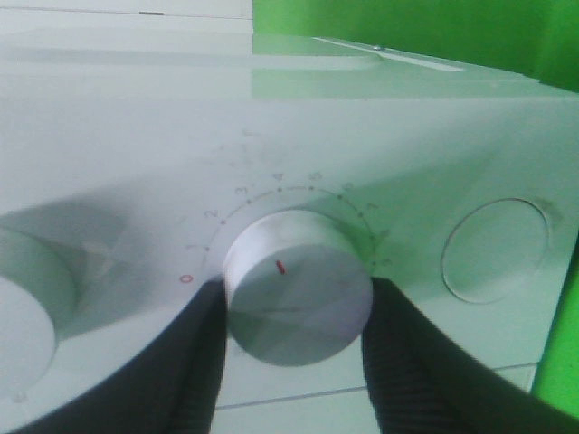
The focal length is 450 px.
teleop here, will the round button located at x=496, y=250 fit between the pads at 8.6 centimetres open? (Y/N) Y
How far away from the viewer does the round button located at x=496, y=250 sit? 13.6 centimetres
